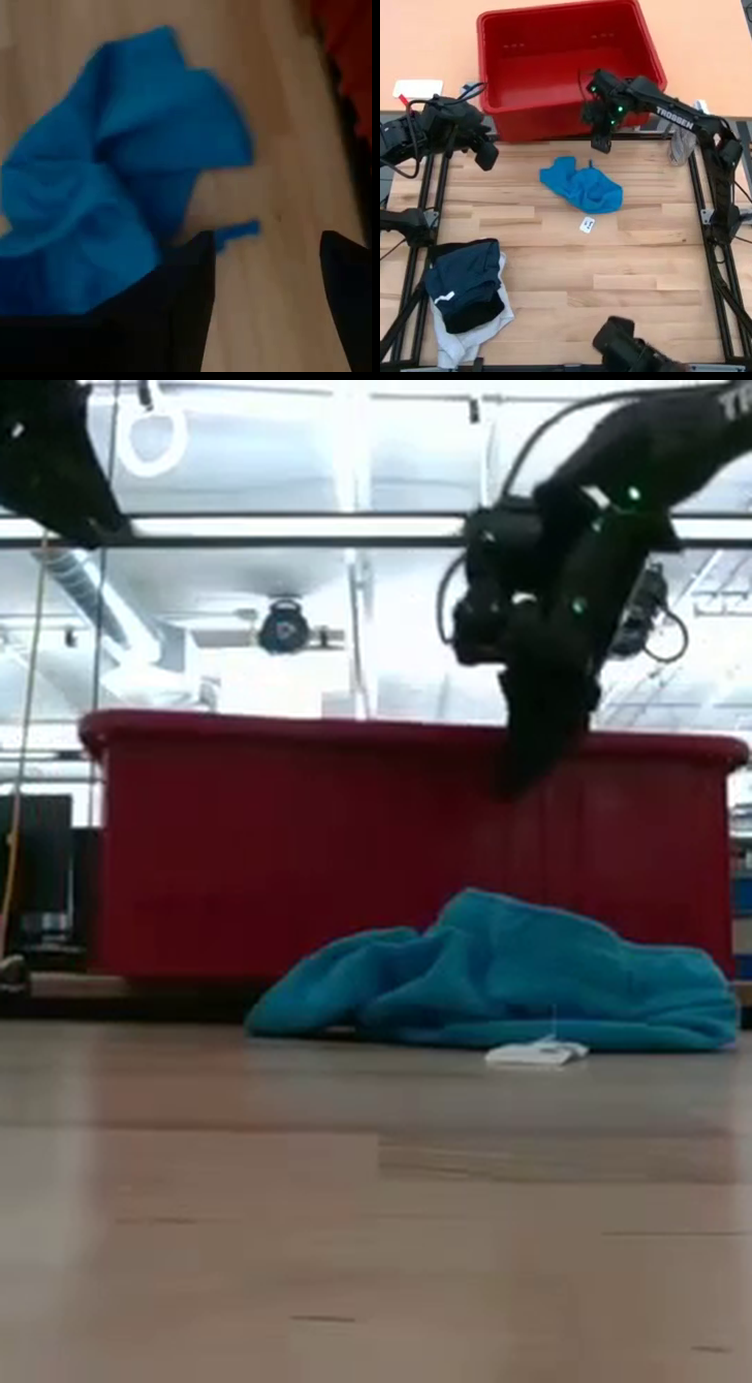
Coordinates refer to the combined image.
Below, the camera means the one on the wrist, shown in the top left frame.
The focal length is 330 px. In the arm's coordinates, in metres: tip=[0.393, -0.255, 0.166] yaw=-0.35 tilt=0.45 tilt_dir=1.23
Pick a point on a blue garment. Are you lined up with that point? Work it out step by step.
Blue garment: pixel (100, 196)
Where the gripper would land: (247, 229)
Error right in the image ≈ -0.089 m
Error up in the image ≈ 0.021 m
Image right, in the arm's axes = (cos(yaw), sin(yaw)) = (cos(-0.35), sin(-0.35)) = (0.939, -0.343)
Image up, in the arm's axes = (-sin(yaw), cos(yaw)) = (0.343, 0.939)
Move = error right · image right + error up · image up = -0.089 · (0.939, -0.343) + 0.021 · (0.343, 0.939) = (-0.076, 0.050) m
New position = tip + move = (0.393, -0.255) + (-0.076, 0.050) = (0.317, -0.205) m
Length of the move = √((-0.076)² + 0.050²) = 0.091 m
Lined up (within 0.02 m)? 0.091 ≥ 0.02, so no
